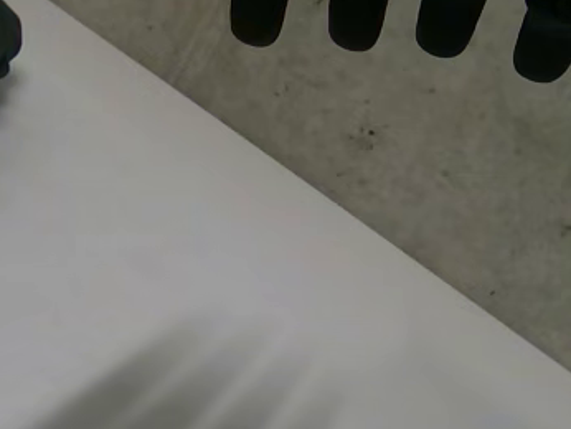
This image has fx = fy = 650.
- farther object (the spot at (217, 195) | the spot at (165, 109)): The spot at (165, 109).
- larger camera distance the spot at (253, 78) or the spot at (50, 291): The spot at (253, 78).
- depth to the spot at (230, 355): 32.9 centimetres.
